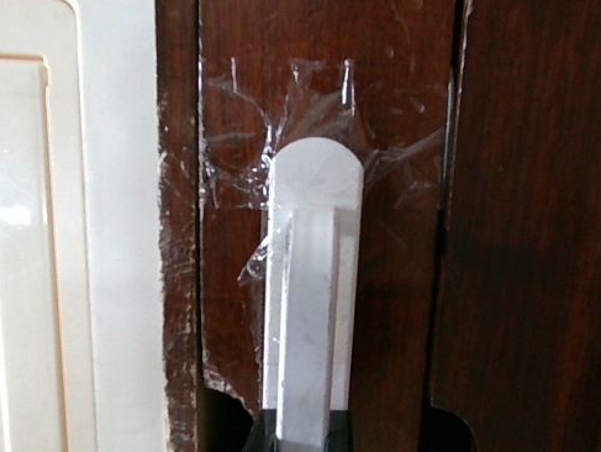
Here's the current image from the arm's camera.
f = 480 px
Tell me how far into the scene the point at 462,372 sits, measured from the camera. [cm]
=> Maybe 16.5 cm.
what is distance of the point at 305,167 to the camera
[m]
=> It's about 0.152 m away.
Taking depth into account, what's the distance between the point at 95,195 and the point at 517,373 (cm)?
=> roughly 16.3 cm
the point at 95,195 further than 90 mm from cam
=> Yes
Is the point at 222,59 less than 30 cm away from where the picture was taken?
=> Yes
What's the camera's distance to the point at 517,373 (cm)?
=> I'd say 16.4 cm.
